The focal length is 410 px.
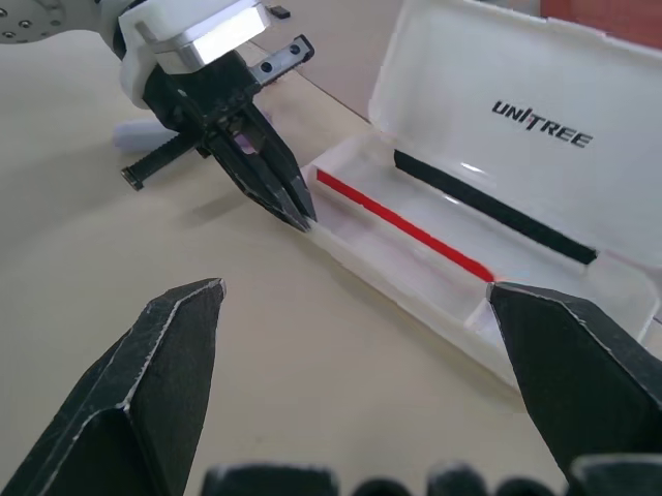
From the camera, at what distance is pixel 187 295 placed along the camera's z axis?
0.080 m

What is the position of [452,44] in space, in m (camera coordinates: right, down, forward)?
(0.072, -0.117, 0.233)

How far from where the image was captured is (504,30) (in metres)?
0.212

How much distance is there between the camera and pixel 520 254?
23.2 centimetres

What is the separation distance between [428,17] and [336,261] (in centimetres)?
15.3

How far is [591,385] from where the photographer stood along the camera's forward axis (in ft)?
0.217

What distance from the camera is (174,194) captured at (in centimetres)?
25.8

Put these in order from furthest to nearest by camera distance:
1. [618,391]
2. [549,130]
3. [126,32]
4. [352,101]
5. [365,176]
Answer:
1. [352,101]
2. [365,176]
3. [549,130]
4. [126,32]
5. [618,391]

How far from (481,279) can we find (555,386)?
5.96 inches

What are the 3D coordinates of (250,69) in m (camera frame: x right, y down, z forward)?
(-0.039, -0.092, 0.209)

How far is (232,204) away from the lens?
25.3cm

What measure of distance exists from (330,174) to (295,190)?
0.169ft

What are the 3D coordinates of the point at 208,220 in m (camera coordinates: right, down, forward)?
(-0.071, -0.017, 0.244)

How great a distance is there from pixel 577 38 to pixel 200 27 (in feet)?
0.570

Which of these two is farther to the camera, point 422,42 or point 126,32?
point 422,42

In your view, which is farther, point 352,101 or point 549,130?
point 352,101

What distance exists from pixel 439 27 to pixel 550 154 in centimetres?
9.7

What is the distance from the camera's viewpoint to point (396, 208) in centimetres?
25.4

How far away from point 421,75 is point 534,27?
0.220 feet

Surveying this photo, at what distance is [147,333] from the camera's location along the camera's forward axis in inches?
2.63

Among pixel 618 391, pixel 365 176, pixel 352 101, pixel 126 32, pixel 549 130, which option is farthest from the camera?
pixel 352 101

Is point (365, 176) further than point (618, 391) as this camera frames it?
Yes

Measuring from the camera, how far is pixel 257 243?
0.762 ft
